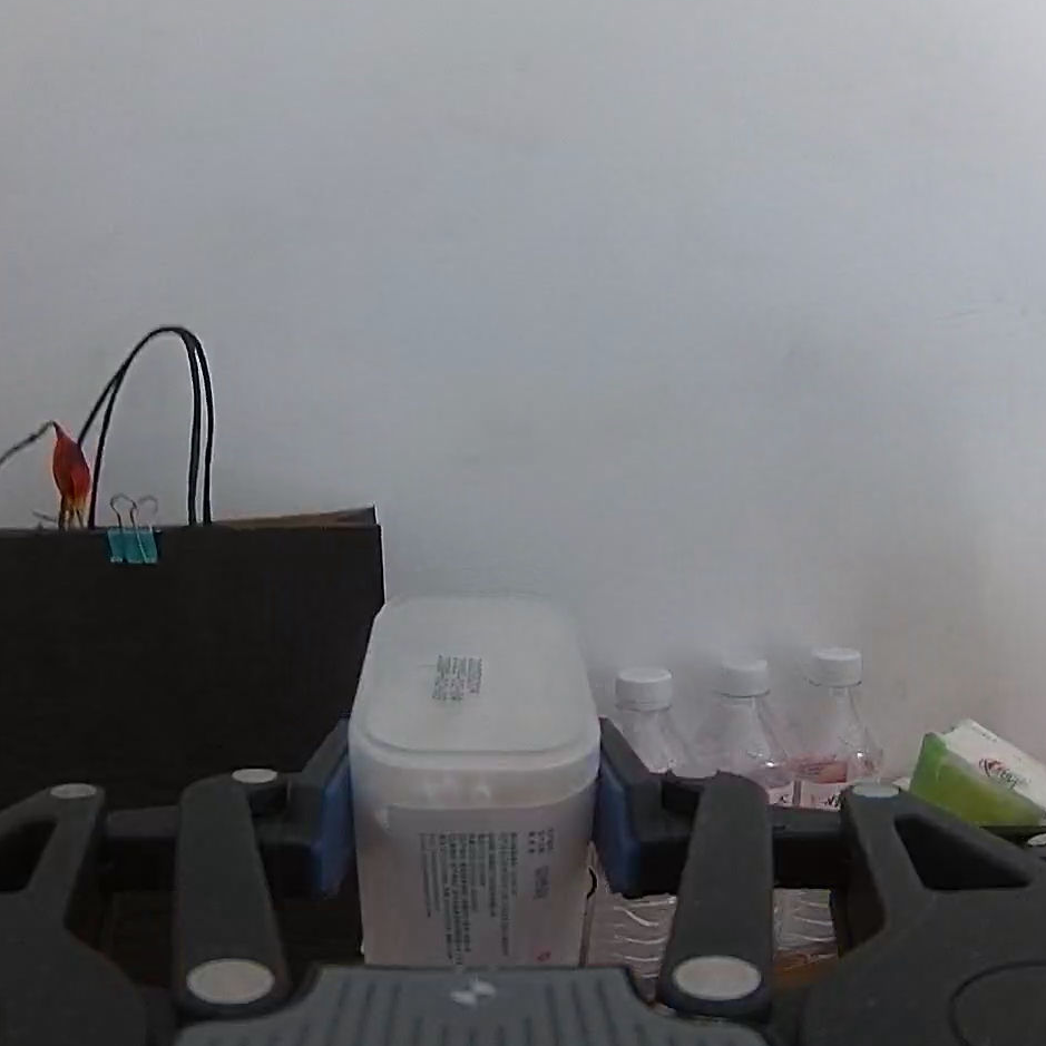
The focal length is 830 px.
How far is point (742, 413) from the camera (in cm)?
49.2
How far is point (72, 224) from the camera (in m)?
0.45
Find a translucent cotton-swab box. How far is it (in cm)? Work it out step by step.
Position in the image: (469, 780)
Edge pixels: (353, 781), (595, 781)
Apparent size = 595 - 353 = 242 px
Physical size ≈ 3.6 cm
Distance = focal length × physical size / apparent size = 830 × 3.6 / 242 = 12.3 cm
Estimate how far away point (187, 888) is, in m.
0.07
